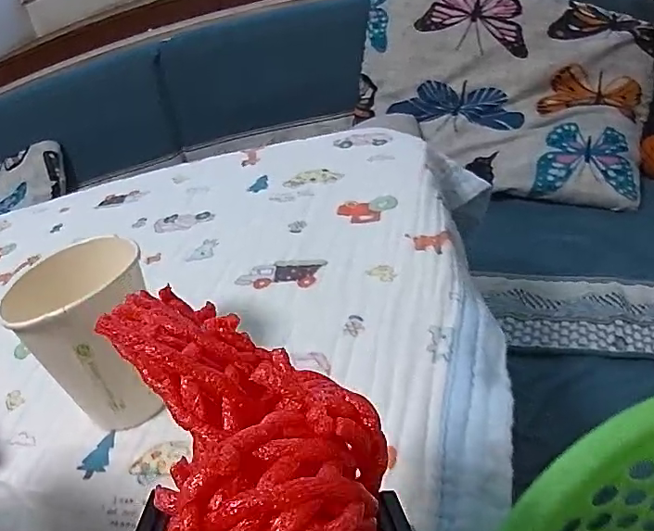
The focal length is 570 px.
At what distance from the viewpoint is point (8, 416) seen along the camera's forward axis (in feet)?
0.99

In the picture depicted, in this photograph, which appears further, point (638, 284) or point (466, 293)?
point (638, 284)

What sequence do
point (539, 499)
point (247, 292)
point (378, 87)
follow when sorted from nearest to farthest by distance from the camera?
point (539, 499) < point (247, 292) < point (378, 87)

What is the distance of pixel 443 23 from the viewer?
1023 mm

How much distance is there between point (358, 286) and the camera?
1.104 feet

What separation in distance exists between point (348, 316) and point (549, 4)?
0.98 m

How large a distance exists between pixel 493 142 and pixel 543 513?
0.90 metres

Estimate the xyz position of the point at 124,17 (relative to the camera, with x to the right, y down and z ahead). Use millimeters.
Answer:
(-550, -733, 1460)

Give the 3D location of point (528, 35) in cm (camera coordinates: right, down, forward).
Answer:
(38.9, -45.2, 99.5)

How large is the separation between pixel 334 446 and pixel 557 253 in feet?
2.67

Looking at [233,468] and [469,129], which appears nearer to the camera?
[233,468]

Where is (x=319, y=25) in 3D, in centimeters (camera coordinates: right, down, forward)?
(-0.6, -51.9, 115.5)

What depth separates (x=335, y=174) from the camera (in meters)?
0.47

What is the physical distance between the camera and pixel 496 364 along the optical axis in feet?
0.93

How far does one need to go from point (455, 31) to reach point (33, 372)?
3.170 ft

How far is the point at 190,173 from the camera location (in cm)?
54.7

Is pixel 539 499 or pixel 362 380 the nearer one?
pixel 539 499

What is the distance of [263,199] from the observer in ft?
1.52

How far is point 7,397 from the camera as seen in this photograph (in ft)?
1.05

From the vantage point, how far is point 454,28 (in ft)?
3.34

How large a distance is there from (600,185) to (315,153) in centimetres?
61.7

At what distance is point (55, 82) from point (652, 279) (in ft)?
4.45

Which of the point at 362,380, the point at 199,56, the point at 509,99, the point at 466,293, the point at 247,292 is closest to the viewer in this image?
the point at 362,380
